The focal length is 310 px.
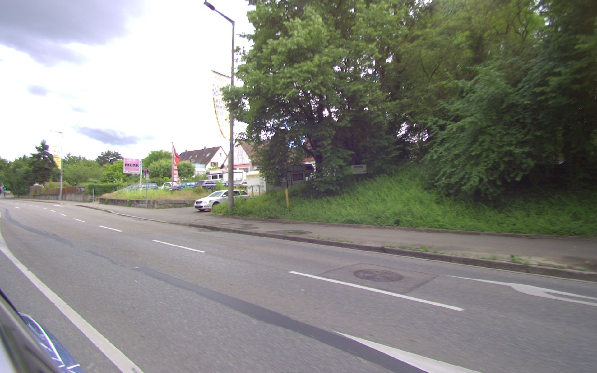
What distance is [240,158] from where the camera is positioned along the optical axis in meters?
46.1

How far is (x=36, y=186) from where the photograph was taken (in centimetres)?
6687

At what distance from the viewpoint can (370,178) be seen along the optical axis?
17183 millimetres

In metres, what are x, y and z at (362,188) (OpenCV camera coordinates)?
(3.37, 0.16, 15.30)

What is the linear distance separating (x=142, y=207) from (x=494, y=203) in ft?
84.5

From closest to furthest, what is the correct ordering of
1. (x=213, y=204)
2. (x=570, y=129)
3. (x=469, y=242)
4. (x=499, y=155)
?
(x=469, y=242), (x=499, y=155), (x=570, y=129), (x=213, y=204)

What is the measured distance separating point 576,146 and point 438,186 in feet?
16.0

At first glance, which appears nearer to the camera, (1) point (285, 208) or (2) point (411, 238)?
(2) point (411, 238)

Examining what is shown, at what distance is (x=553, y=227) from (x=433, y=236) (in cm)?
332

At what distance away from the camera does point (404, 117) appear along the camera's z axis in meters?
15.8

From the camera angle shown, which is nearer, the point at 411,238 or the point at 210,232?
the point at 411,238

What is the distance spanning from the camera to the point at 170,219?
17103 mm

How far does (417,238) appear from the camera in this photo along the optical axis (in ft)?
29.4

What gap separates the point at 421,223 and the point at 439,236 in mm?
1755

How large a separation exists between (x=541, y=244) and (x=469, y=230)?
2.29 meters

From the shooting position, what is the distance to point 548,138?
407 inches

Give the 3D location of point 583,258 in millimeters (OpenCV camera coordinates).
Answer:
(6013, 1478, 6447)

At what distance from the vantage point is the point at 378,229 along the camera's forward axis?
1099 cm

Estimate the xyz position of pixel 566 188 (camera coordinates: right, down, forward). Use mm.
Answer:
(9975, 95, 11359)

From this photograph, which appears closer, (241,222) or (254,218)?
(241,222)

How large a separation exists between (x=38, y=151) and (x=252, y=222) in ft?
269

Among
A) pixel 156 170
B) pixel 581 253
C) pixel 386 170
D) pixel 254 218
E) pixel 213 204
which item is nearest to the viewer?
pixel 581 253

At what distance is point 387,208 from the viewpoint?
1262cm
